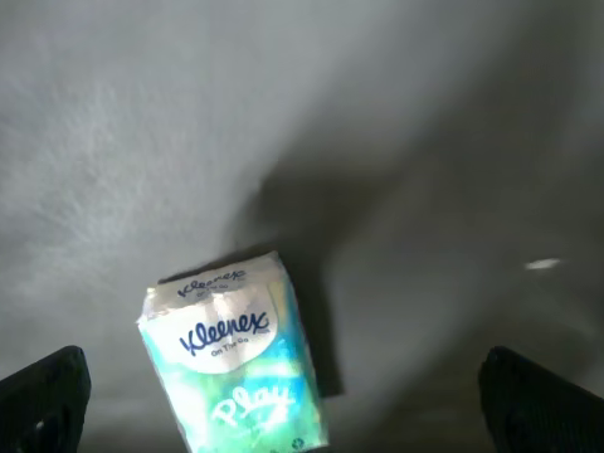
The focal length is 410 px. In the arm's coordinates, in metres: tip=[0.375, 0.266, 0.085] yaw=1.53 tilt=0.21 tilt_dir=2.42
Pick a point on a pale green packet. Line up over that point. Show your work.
Pale green packet: at (220, 329)
Spot straight below the gripper: (262, 296)
Offset right in the picture: about -0.014 m
Offset up in the picture: about -0.010 m
Picture right, in the arm's axes = (cos(yaw), sin(yaw)) = (cos(1.53), sin(1.53)) = (0.041, 0.999)
Picture up, in the arm's axes = (-sin(yaw), cos(yaw)) = (-0.999, 0.041)
Move = offset right * picture right + offset up * picture up = -0.014 * (0.041, 0.999) + (-0.010) * (-0.999, 0.041) = (0.009, -0.014) m
Target = tip + move = (0.375, 0.266) + (0.009, -0.014) = (0.384, 0.252) m
Distance to move = sqrt(0.009^2 + (-0.014)^2) = 0.017 m
Already lined up (within 0.02 m)? 0.017 < 0.02, so yes
